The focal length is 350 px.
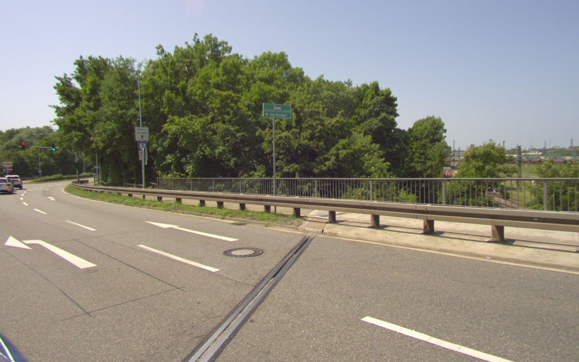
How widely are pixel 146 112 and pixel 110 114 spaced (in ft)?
8.91

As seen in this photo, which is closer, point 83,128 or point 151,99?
point 151,99

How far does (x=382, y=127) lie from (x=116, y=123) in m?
35.5

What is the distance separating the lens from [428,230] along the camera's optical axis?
793 cm

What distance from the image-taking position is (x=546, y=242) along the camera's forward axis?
6479 mm

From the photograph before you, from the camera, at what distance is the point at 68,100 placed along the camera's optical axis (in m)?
35.8

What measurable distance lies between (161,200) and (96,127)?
13.3 m

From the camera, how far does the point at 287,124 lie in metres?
22.4

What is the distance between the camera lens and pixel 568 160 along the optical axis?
801 inches

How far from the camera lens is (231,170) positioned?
22531 millimetres

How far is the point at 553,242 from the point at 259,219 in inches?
278

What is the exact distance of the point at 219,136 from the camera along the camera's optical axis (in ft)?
76.2

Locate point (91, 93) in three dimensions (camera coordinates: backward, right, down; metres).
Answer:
(-31.49, -18.03, -7.73)

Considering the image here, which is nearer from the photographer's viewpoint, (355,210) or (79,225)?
(355,210)

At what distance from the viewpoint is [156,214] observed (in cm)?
1390

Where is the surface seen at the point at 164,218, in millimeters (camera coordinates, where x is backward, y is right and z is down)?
(-12692, -4514, 1306)

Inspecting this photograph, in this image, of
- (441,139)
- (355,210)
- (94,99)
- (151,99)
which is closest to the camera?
(355,210)

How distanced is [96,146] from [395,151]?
3729 centimetres

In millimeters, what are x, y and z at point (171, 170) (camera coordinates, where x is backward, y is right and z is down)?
(-24916, -8445, -729)

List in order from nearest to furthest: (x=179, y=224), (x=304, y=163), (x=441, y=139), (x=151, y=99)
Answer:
(x=179, y=224) → (x=304, y=163) → (x=151, y=99) → (x=441, y=139)

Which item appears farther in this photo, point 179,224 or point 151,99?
point 151,99

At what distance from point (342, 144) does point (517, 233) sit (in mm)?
14940

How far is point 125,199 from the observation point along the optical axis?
62.8 ft
